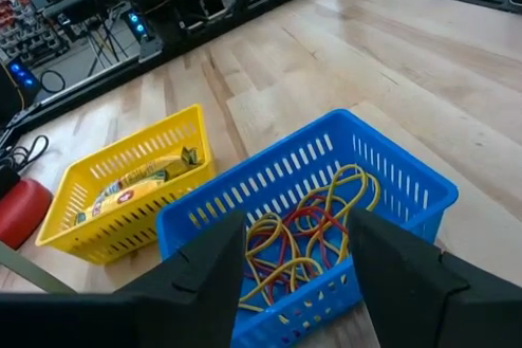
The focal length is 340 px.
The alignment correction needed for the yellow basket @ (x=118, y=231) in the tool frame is 13 centimetres left and 9 centimetres down.
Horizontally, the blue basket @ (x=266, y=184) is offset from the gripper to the left.
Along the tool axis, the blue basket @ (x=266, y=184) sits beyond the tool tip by 14 centimetres.
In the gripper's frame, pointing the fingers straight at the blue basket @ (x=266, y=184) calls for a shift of 1 centimetre left and 5 centimetres down.
